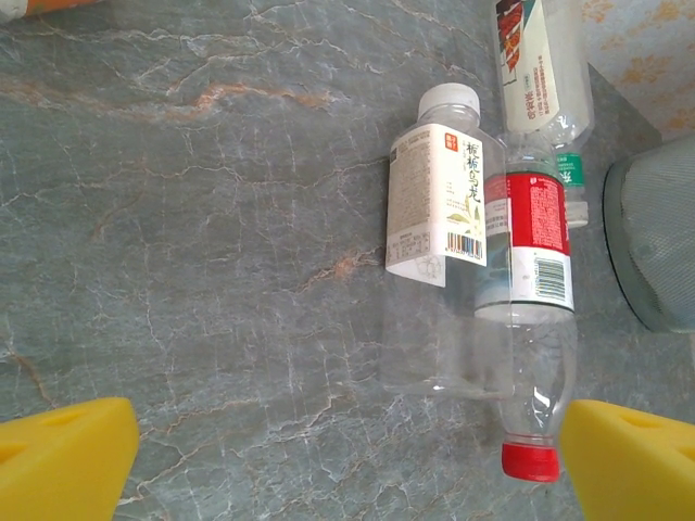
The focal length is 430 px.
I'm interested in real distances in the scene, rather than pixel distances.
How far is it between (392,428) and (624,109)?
0.563m

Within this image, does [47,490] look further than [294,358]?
No

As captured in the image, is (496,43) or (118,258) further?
(496,43)

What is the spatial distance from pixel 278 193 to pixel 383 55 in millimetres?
143

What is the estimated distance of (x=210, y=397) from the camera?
7.39 inches

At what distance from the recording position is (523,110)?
0.343 m

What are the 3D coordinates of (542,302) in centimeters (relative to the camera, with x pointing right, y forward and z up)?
(12.2, 25.9, -2.5)

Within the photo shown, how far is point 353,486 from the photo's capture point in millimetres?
221

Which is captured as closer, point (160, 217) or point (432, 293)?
point (160, 217)

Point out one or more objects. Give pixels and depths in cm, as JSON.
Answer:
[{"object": "white-labelled bottle", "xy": [440, 206], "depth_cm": 23.0}, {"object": "red-labelled bottle", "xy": [532, 250], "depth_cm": 26.8}]

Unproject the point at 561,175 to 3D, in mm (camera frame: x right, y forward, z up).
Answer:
(173, 334, 68)

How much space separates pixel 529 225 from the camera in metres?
0.273

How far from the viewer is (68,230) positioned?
0.550ft

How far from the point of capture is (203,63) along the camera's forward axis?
8.47 inches

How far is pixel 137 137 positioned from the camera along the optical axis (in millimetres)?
189

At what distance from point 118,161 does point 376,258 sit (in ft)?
0.478

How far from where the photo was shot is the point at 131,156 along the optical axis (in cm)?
18.7

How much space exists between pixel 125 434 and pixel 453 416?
8.89 inches
